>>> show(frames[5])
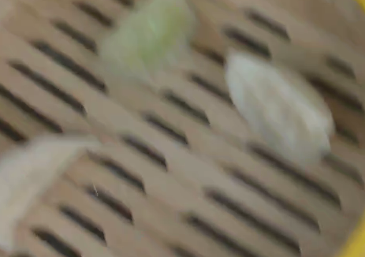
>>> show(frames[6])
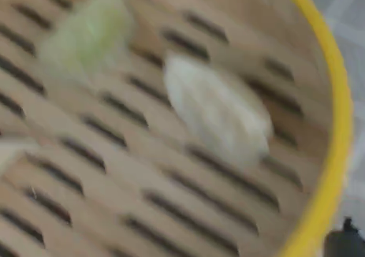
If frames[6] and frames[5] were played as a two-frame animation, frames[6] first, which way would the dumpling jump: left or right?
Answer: right
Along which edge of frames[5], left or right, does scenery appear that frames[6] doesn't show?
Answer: left
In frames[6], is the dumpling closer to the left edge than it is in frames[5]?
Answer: yes
